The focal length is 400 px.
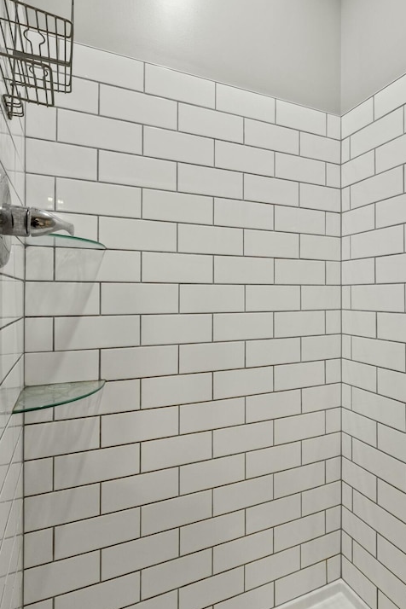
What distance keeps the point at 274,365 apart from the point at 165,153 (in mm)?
766

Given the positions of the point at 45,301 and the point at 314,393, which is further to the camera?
the point at 314,393

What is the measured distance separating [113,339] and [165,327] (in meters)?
0.15

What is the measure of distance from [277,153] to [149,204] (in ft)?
1.64

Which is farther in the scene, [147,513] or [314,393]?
[314,393]

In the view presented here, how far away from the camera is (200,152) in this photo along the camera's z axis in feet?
4.03

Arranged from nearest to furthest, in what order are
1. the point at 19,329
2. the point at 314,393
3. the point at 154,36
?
the point at 19,329 → the point at 154,36 → the point at 314,393

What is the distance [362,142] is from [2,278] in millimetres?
1217

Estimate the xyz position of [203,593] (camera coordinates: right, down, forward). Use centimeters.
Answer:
(0, 89, 129)

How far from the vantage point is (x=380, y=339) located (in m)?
1.29

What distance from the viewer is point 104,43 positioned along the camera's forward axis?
3.65ft

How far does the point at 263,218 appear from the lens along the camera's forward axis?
1.32 m

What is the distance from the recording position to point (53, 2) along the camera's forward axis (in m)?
1.05

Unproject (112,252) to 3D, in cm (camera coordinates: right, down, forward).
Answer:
(-25, -15, 114)

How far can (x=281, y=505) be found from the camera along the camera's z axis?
139 centimetres

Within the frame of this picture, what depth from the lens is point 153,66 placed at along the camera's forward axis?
117 cm

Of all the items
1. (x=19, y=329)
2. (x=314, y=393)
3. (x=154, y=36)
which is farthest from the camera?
(x=314, y=393)

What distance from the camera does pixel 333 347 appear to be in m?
1.47

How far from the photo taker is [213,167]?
1.25 meters

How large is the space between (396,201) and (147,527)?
1.23m

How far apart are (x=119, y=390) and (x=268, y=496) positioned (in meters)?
0.64

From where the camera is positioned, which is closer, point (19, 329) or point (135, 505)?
point (19, 329)

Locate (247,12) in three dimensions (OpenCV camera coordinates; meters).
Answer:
(0.15, -0.98, 1.29)
